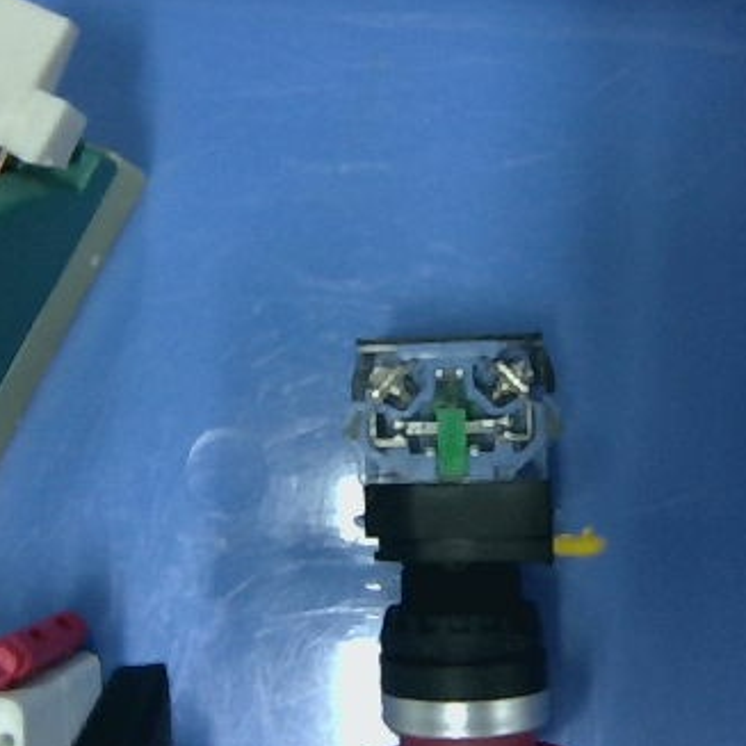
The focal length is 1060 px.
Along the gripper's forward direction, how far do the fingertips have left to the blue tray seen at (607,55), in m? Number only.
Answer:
0.063
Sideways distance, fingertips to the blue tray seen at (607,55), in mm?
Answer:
right: 28
